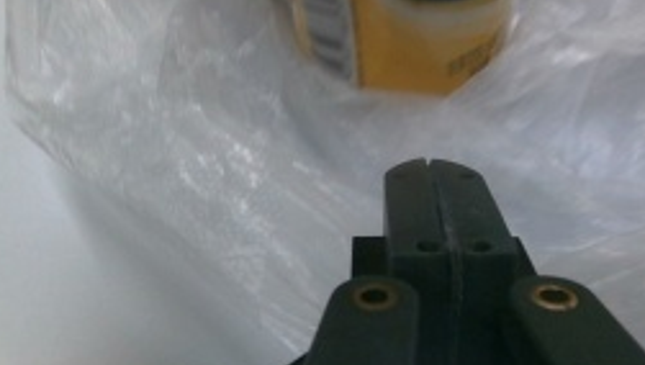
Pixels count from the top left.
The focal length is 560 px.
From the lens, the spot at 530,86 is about 15 centimetres away.
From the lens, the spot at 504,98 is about 15 centimetres away.
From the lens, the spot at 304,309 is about 12 centimetres away.
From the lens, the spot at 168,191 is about 15 centimetres away.
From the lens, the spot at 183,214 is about 15 centimetres away.
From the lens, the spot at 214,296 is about 14 centimetres away.
